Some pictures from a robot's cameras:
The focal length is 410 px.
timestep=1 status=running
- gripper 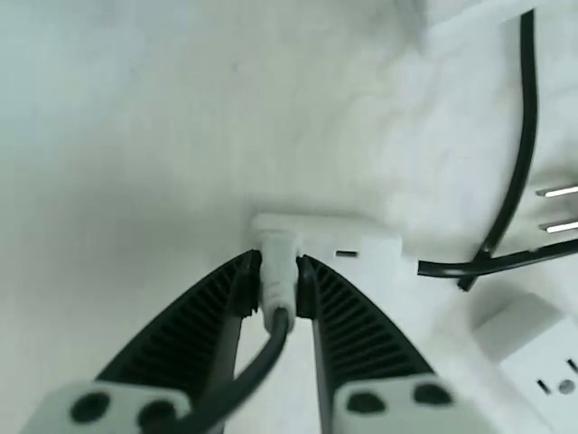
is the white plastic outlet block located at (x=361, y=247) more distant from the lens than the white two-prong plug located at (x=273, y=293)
Yes
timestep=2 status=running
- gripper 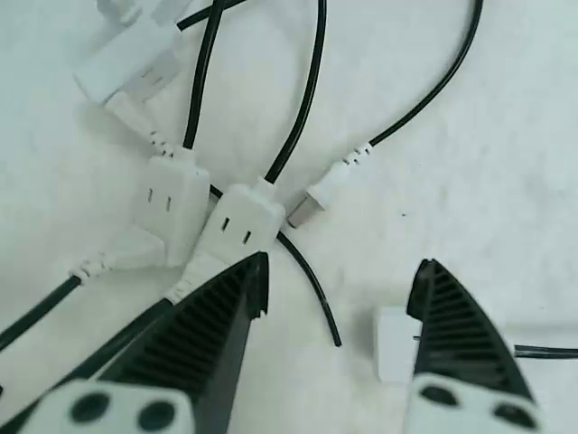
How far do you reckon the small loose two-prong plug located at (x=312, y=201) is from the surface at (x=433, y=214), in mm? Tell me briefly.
~58 mm
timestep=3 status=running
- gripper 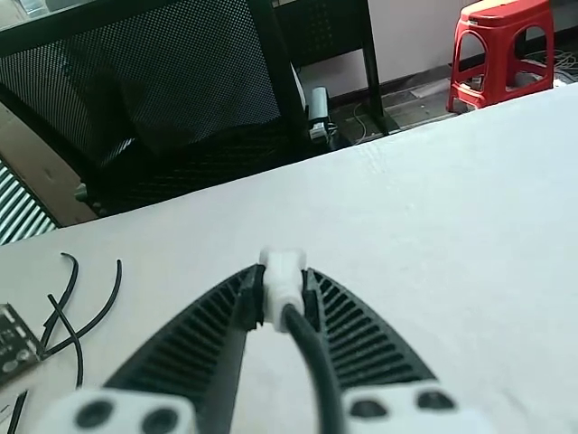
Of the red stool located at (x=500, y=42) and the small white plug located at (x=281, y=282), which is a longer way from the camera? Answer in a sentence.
It would be the red stool.
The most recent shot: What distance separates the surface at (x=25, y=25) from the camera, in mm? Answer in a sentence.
It's roughly 594 mm from the lens.
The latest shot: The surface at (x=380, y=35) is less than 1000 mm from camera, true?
No
